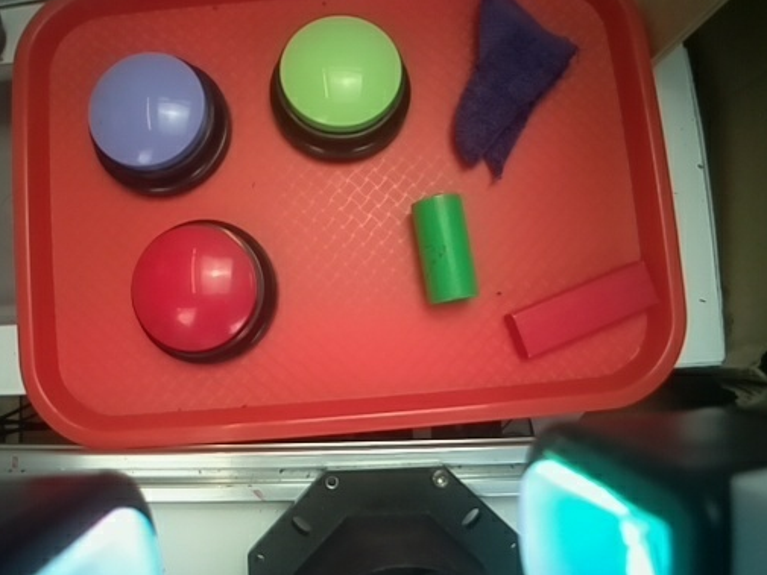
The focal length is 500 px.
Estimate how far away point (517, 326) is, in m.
0.302
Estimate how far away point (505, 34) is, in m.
0.318
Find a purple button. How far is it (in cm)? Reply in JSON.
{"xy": [151, 113], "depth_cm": 28.0}
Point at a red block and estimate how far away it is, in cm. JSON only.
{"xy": [579, 313], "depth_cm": 30.3}
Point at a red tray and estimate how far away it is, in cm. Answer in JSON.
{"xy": [342, 405], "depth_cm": 30.2}
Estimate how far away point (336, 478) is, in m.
0.274
